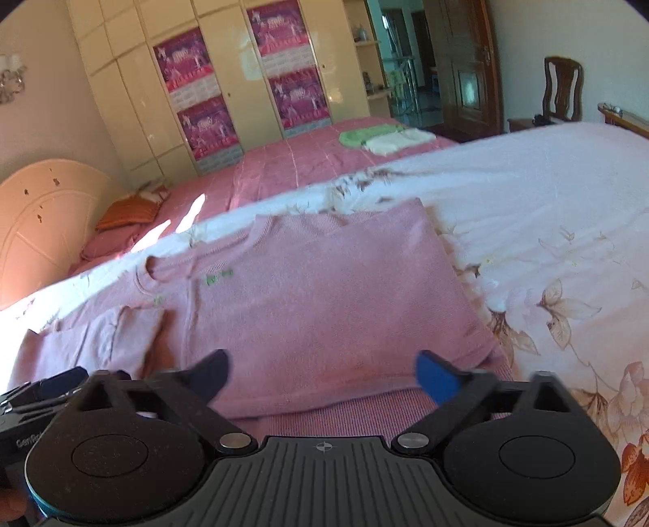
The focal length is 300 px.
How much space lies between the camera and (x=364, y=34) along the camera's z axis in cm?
195.7

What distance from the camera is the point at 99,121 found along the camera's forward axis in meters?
1.609

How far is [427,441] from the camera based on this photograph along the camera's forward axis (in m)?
0.057

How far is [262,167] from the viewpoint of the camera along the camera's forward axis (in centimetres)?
137.0

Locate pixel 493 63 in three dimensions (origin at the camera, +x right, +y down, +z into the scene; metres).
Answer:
(1.427, -1.857, 1.785)

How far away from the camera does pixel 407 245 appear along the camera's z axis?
0.874ft

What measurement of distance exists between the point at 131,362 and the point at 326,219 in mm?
251

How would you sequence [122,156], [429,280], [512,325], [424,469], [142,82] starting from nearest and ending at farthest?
[424,469] < [512,325] < [429,280] < [142,82] < [122,156]

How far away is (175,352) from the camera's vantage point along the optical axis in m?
0.242

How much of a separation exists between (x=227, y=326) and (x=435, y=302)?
171 millimetres

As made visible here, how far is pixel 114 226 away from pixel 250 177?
829mm

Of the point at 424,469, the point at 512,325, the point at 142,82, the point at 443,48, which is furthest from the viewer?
the point at 443,48

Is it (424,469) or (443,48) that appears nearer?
(424,469)

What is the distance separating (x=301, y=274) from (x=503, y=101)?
2.881 m

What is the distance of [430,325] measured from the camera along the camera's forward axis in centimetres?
20.0

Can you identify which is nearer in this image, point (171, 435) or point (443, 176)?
point (171, 435)

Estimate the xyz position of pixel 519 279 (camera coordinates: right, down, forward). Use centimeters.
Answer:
(15.4, -0.2, 20.7)

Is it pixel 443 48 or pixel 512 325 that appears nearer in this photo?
pixel 512 325

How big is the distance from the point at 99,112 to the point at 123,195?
771 mm

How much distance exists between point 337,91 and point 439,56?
1444 mm

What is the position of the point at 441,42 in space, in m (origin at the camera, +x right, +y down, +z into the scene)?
(1.167, -2.427, 2.191)

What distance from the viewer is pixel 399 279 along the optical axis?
241 mm

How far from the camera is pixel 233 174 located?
1603 mm
